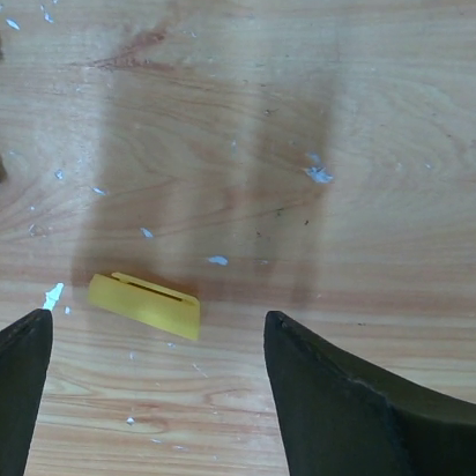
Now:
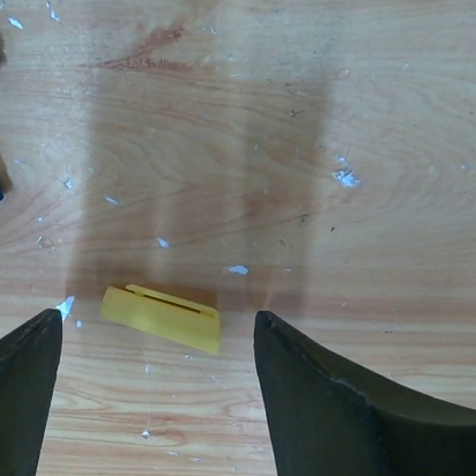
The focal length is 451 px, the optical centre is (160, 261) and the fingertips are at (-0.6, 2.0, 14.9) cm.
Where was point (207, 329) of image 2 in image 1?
[188, 318]
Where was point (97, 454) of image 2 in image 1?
[84, 440]
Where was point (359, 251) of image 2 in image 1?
[332, 245]
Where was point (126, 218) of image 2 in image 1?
[112, 209]
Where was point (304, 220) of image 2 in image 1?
[280, 213]
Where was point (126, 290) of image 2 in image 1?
[112, 277]
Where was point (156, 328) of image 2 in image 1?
[140, 315]
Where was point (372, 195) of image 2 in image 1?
[343, 191]
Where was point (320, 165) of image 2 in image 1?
[294, 162]
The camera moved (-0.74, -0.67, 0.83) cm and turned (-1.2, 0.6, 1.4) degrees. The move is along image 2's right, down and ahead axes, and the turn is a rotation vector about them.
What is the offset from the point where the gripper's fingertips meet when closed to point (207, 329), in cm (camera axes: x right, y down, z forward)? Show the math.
In image 1: (188, 318)
Lens distortion: small
Without the rotation = (188, 318) rotated by (1.2, -0.6, -1.4) degrees = (184, 308)
Parallax in x = 184 - 207 = -23 px
Pixels from centre = 184 - 160 = 24 px
Depth = (focal length · move right - pixels from centre · move ahead) / parallax = (451 · (-0.74) - 24 · 0.83) / (-23) = (-333.74 - 19.92) / (-23) = -353.66 / (-23) = 15.4 cm
Right of the camera = (x - centre x) · depth / focal length = (207 - 160) · 15.4 / 451 = 1.6 cm
Down from the camera = (y - centre y) · depth / focal length = (329 - 261) · 15.4 / 451 = 2.3 cm
From the fingertips = (right, down, depth) - fingertips = (1.6, 2.3, 15.4) - (-0.6, 2.0, 14.9) = (2.2, 0.3, 0.5) cm
Would the fingertips close on that exact spot? maybe
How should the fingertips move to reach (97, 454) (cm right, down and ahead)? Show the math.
In image 1: (84, 440)
Lens distortion: small
Without the rotation = (84, 440) rotated by (1.2, -0.6, -1.4) degrees = (84, 431)
Parallax in y = 431 - 454 = -23 px
Pixels from centre = 431 - 261 = 170 px
Depth = (focal length · move down - pixels from centre · move ahead) / parallax = (451 · (-0.67) - 170 · 0.83) / (-23) = (-302.17 - 141.1) / (-23) = -443.27 / (-23) = 19.3 cm
Right of the camera = (x - centre x) · depth / focal length = (97 - 160) · 19.3 / 451 = -2.7 cm
Down from the camera = (y - centre y) · depth / focal length = (454 - 261) · 19.3 / 451 = 8.3 cm
From the fingertips = (right, down, depth) - fingertips = (-2.7, 8.3, 19.3) - (-0.6, 2.0, 14.9) = (-2.1, 6.3, 4.4) cm
Would the fingertips close on that exact spot? no
